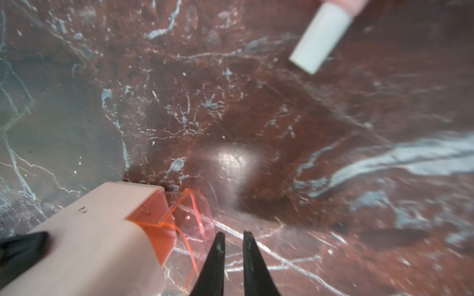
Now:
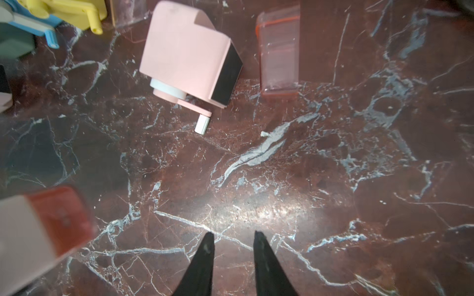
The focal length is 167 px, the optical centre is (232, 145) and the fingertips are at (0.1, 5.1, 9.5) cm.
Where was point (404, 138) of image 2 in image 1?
out of view
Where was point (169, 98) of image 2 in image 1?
out of view
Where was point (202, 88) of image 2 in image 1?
out of view
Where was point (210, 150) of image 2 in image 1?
[314, 117]
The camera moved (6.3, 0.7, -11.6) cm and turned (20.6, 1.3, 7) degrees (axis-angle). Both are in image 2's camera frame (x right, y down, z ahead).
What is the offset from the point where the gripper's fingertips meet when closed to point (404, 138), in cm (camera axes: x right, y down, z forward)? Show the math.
Match in image 1: out of view, so can't triangulate
Depth ≈ 15.0 cm
Right of the camera = (x − centre x) × depth / focal length = (404 − 232) × 15.0 / 167 = 15.4 cm
Down from the camera = (y − centre y) × depth / focal length = (138 − 145) × 15.0 / 167 = -0.6 cm
Offset = (right, down, depth) − fingertips = (15.4, -0.6, 15.0) − (0.1, 5.1, 9.5) = (15.3, -5.7, 5.5) cm
Is that point where the fingertips would close? no
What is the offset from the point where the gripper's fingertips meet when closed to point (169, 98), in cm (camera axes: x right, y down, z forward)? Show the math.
Match in image 1: out of view, so can't triangulate
Depth ≈ 16.6 cm
Right of the camera ≈ -6.3 cm
Down from the camera ≈ -4.4 cm
Offset = (right, down, depth) − fingertips = (-6.3, -4.4, 16.6) − (0.1, 5.1, 9.5) = (-6.4, -9.5, 7.1) cm
Is that point where the fingertips would close? no
